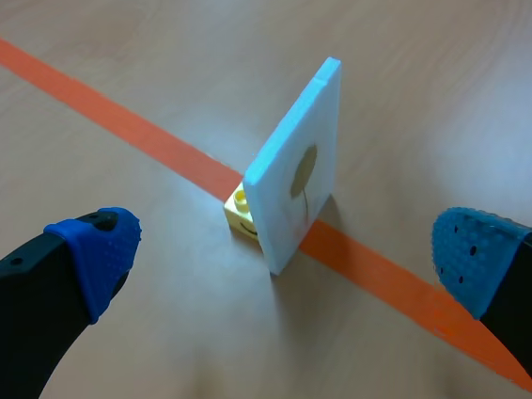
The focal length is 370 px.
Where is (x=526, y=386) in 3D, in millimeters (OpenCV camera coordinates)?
(104, 75, 147)

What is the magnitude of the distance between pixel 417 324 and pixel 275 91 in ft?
0.50

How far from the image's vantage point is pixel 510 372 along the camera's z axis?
150 millimetres

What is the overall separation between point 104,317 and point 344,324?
0.11 metres

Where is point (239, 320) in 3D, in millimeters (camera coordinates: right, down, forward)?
(-12, 55, 165)

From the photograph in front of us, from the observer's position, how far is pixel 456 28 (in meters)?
0.25

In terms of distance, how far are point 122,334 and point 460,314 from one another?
151 millimetres

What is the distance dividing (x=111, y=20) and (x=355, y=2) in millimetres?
179

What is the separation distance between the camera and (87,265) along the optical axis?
0.09 meters

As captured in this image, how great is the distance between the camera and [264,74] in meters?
0.24

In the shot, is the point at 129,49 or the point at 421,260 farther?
the point at 129,49

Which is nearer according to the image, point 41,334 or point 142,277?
point 41,334

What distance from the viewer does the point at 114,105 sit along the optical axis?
9.13 inches

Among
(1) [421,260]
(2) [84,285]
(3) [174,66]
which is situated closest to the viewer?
(2) [84,285]

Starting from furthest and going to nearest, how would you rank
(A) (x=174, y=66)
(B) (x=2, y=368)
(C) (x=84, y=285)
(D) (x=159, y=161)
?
1. (A) (x=174, y=66)
2. (D) (x=159, y=161)
3. (C) (x=84, y=285)
4. (B) (x=2, y=368)

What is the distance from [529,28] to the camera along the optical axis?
0.24 m

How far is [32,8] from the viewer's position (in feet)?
0.94

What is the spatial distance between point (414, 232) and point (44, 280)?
15.8 cm

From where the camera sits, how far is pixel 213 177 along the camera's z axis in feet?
0.66

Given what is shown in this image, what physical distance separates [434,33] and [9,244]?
285 mm

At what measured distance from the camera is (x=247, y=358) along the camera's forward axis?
6.20 inches

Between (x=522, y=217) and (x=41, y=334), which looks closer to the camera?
(x=41, y=334)

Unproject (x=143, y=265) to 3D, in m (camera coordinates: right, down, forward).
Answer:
(-0.061, 0.033, 0.180)
